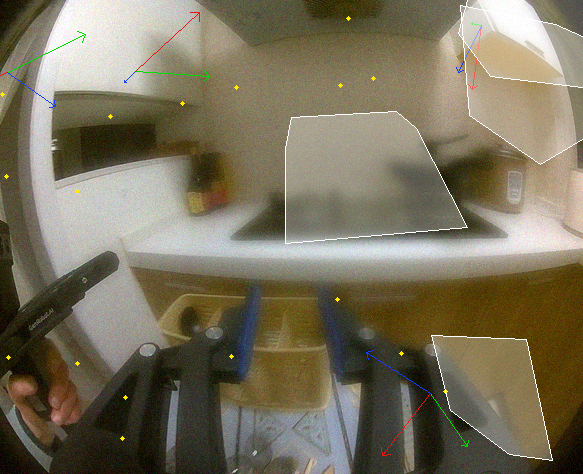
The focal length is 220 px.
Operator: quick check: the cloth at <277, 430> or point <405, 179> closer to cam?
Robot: the cloth at <277, 430>
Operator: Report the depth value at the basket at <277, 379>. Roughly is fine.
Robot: ~0.20 m
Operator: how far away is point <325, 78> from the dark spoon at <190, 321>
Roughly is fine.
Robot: ~0.96 m
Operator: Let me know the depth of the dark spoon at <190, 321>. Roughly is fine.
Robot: ~0.25 m
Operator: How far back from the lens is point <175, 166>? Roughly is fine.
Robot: ~0.78 m
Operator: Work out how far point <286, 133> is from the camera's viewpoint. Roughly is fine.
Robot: ~0.89 m
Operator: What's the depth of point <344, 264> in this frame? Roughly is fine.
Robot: ~0.40 m
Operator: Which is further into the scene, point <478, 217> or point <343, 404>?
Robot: point <478, 217>
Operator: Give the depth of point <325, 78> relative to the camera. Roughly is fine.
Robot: ~0.76 m
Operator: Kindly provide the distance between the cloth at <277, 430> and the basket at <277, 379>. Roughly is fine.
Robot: ~0.10 m
